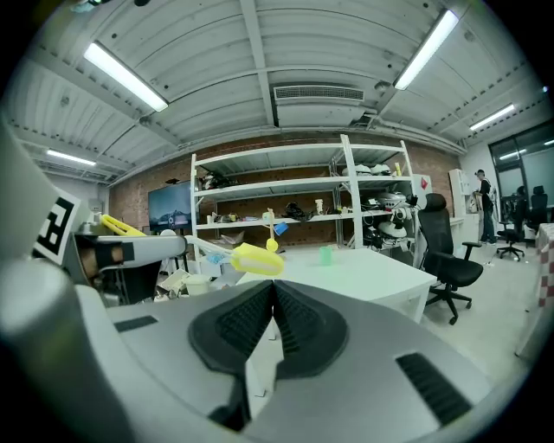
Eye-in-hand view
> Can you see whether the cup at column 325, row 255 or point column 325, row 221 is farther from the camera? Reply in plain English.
Of the cup at column 325, row 255 and point column 325, row 221, the more distant from the viewpoint is point column 325, row 221.
